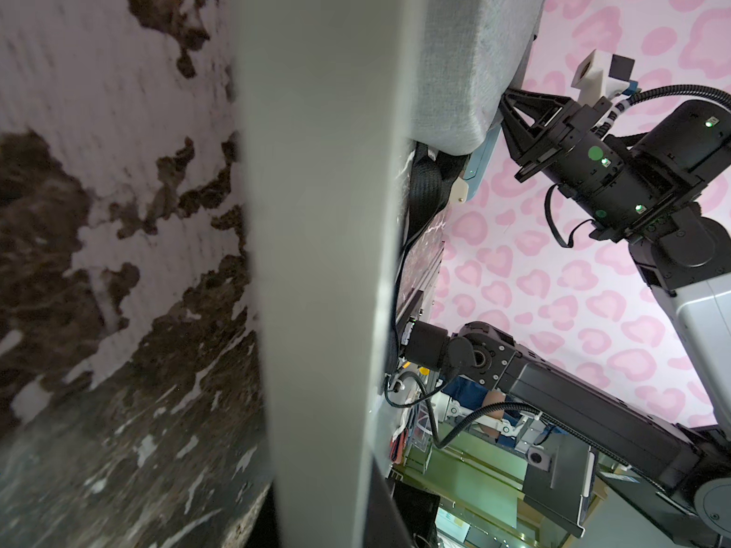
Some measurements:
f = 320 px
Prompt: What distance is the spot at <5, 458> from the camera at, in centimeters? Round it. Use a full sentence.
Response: The camera sees the spot at <5, 458> at a depth of 6 cm.

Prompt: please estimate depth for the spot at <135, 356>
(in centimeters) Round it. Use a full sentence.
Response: Relative to the camera, the spot at <135, 356> sits at a depth of 9 cm.

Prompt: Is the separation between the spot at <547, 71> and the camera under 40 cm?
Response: no

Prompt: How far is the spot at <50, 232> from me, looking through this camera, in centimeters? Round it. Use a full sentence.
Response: From the lens, the spot at <50, 232> is about 6 cm away.

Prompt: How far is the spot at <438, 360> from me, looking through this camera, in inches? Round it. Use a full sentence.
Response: The depth of the spot at <438, 360> is 19 in.

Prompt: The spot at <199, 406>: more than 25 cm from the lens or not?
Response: no

